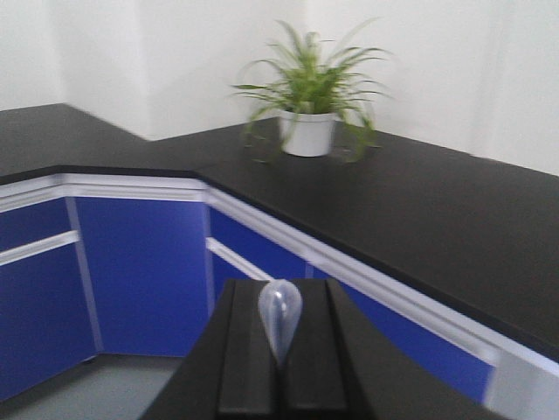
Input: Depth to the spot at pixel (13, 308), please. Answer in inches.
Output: 45.9 inches
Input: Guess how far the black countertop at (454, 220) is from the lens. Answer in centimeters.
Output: 90.0 centimeters
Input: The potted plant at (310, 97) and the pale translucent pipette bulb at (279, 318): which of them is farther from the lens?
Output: The potted plant
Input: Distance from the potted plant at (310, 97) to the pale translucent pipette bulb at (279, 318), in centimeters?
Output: 112.1 centimeters
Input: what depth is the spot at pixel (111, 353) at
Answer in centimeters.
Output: 139.6 centimeters
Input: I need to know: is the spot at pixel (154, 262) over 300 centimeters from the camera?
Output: No
